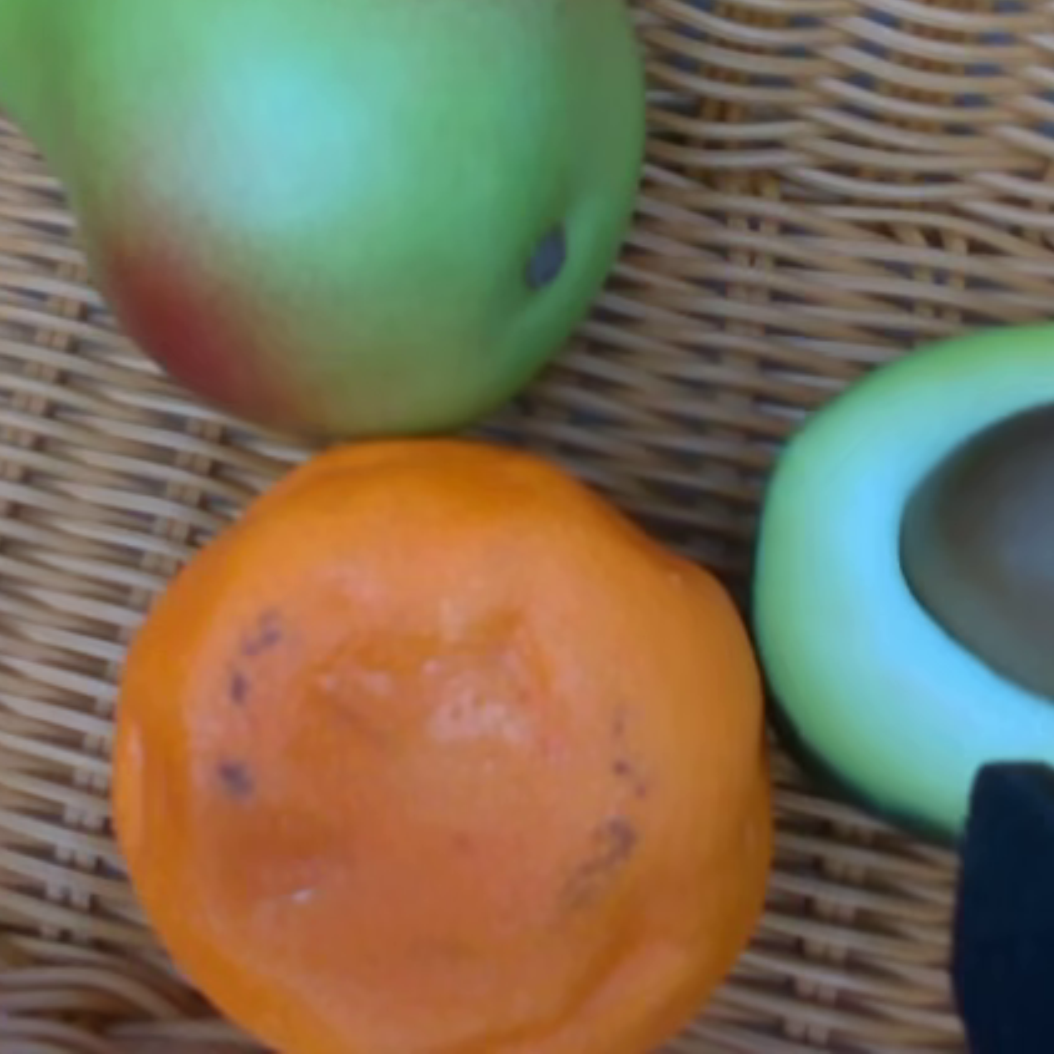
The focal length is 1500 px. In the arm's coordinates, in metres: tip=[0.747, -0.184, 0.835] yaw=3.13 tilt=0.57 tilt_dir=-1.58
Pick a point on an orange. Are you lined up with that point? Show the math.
Orange: pixel (444, 741)
Where the gripper would land: (371, 831)
Gap right in the picture ≈ 0.007 m
Gap up in the picture ≈ 0.009 m
Picture right, in the arm's axes = (cos(yaw), sin(yaw)) = (cos(3.13), sin(3.13)) = (-1.000, 0.012)
Picture up, in the arm's axes = (-sin(yaw), cos(yaw)) = (-0.012, -1.000)
Move = gap right · picture right + gap up · picture up = 0.007 · (-1.000, 0.012) + 0.009 · (-0.012, -1.000) = (-0.007, -0.009) m
Target = tip + move = (0.747, -0.184) + (-0.007, -0.009) = (0.740, -0.193) m
Length of the move = √((-0.007)² + (-0.009)²) = 0.011 m
Lined up (within 0.02 m)? 0.011 < 0.02, so yes
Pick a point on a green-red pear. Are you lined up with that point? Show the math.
Green-red pear: pixel (315, 135)
Where the gripper would land: (371, 831)
Gap right in the picture ≈ -0.006 m
Gap up in the picture ≈ 0.066 m
Picture right, in the arm's axes = (cos(yaw), sin(yaw)) = (cos(3.13), sin(3.13)) = (-1.000, 0.012)
Picture up, in the arm's axes = (-sin(yaw), cos(yaw)) = (-0.012, -1.000)
Move = gap right · picture right + gap up · picture up = -0.006 · (-1.000, 0.012) + 0.066 · (-0.012, -1.000) = (0.005, -0.066) m
Target = tip + move = (0.747, -0.184) + (0.005, -0.066) = (0.752, -0.250) m
Length of the move = √(0.005² + (-0.066)²) = 0.066 m
Lined up (within 0.02 m)? 0.066 ≥ 0.02, so no
